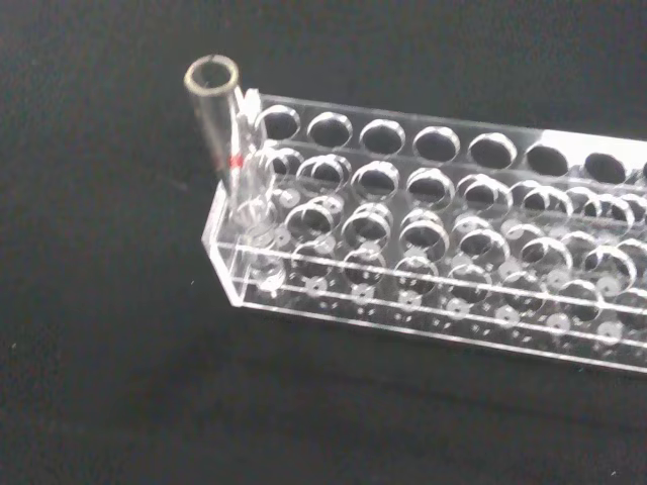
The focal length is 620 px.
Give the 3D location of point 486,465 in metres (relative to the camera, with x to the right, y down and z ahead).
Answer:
(0.072, 0.101, 0.281)

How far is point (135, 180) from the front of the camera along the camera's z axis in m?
0.354

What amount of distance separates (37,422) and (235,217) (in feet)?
0.459

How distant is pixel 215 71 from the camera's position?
0.195 metres

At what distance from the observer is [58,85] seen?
387 mm

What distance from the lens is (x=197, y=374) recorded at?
303 mm

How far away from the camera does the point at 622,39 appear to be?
15.59 inches

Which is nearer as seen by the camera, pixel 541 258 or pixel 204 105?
pixel 204 105

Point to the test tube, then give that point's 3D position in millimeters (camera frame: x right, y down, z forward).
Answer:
(224, 130), at (-34, -38, 209)

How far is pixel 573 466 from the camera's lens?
0.281 meters

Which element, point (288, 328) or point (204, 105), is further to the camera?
point (288, 328)

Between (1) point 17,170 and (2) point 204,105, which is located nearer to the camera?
(2) point 204,105

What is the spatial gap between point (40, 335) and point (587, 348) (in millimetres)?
269

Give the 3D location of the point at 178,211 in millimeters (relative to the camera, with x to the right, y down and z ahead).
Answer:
(-82, -18, 344)

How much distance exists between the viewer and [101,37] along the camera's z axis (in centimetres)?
40.4

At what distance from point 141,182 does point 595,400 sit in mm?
264

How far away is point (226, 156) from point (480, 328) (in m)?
0.158

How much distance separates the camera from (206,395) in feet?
0.978
